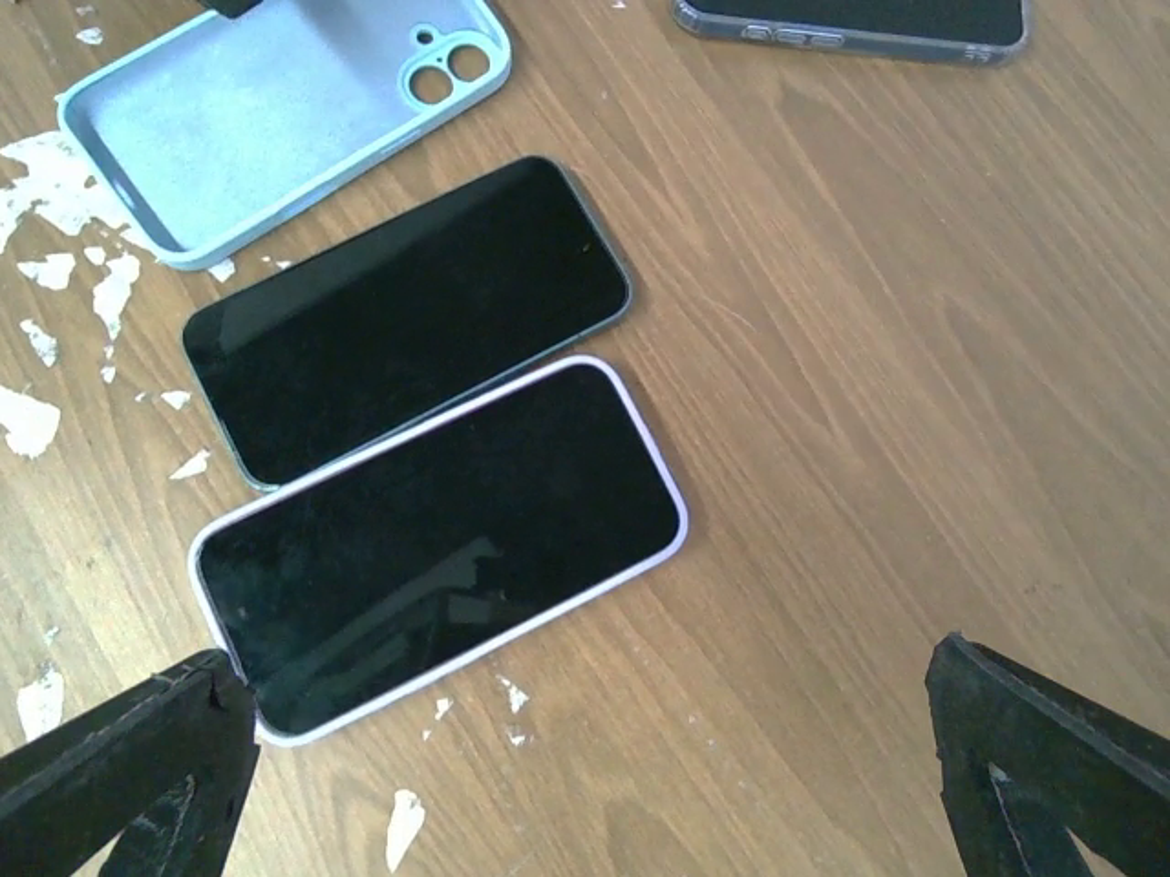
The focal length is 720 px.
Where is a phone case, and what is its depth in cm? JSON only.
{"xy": [225, 126], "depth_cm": 25.8}
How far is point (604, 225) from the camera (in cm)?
26.8
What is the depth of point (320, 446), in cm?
23.5
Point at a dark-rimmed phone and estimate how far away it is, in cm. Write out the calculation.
Position in the image: (428, 309)
Endpoints: (212, 411), (599, 228)
Size in pixels = √((599 − 212)² + (411 − 228)²) = 428 px
Real size ≈ 14.6 cm
Depth = focal length × real size ÷ size in pixels = 720 × 14.6 ÷ 428 = 24.6 cm
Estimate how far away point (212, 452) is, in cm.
24.0
